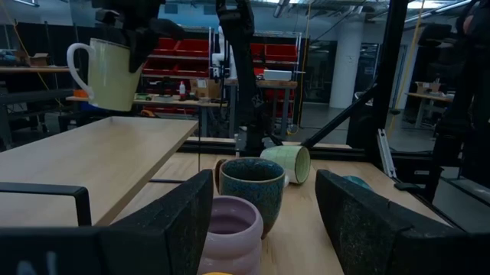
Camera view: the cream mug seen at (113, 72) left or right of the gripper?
left
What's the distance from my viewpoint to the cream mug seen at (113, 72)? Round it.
45 cm
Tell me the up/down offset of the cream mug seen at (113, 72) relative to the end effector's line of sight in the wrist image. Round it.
2 cm up
